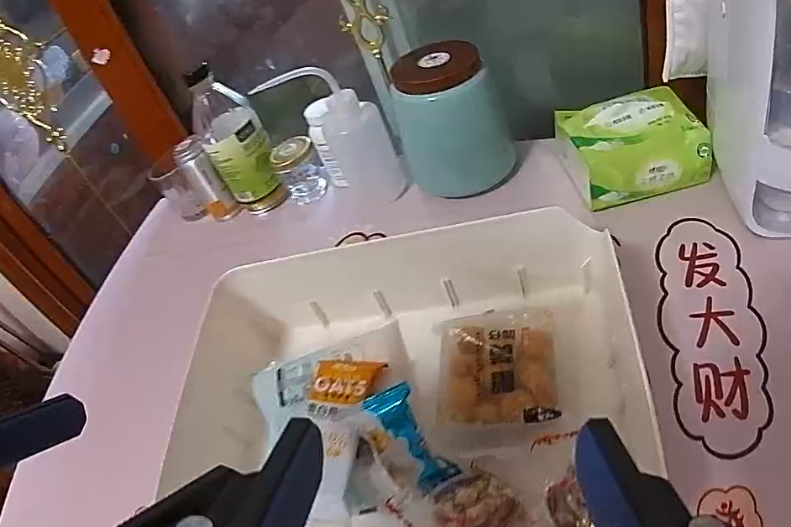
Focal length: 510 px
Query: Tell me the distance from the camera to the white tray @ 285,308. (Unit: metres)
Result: roughly 0.444 m
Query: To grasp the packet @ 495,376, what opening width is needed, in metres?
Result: roughly 0.079 m
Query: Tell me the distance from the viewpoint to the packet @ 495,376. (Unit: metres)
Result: roughly 0.337 m
